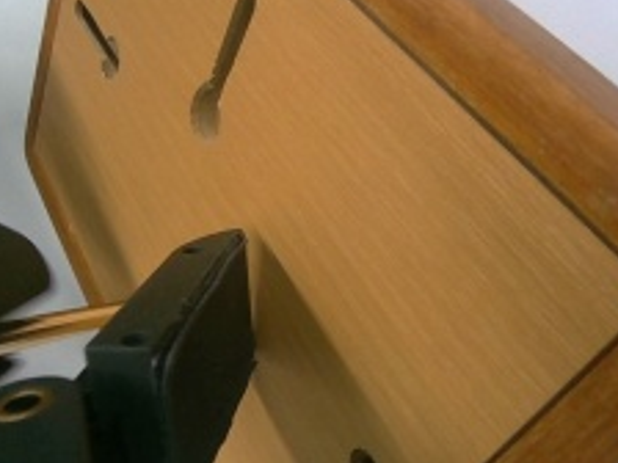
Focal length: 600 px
depth at the spot at (434, 246) = 7.4 centimetres.
distance from camera to the spot at (346, 48) = 8.2 centimetres.
farthest of the spot at (288, 343) and the spot at (398, 1) = The spot at (288, 343).
estimated depth of the spot at (288, 59) = 9.2 centimetres.
the spot at (429, 315) distance to camera = 7.6 centimetres.
depth reading for the spot at (390, 161) = 7.9 centimetres.
true distance the spot at (390, 161) to the spot at (429, 315) = 2.1 centimetres.
